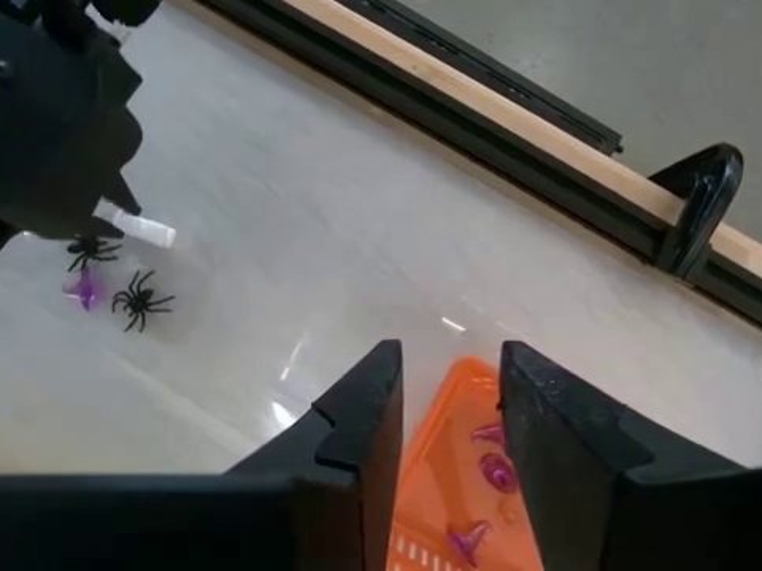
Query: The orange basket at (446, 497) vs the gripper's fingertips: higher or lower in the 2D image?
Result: lower
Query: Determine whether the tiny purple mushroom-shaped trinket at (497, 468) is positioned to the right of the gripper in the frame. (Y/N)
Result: Y
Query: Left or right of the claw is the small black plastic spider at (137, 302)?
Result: left
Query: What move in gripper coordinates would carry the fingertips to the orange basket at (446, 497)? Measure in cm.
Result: right: 0.7 centimeters / down: 15.1 centimeters / forward: 12.3 centimeters
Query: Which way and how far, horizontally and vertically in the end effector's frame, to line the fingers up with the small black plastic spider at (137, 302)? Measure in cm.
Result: left: 16.4 centimeters / down: 5.4 centimeters
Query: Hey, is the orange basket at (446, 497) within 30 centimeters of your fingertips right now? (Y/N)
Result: Y
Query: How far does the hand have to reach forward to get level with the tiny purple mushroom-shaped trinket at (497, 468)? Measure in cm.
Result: ~13.0 centimeters
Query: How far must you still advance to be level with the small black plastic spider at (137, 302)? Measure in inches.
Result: ~6.5 inches
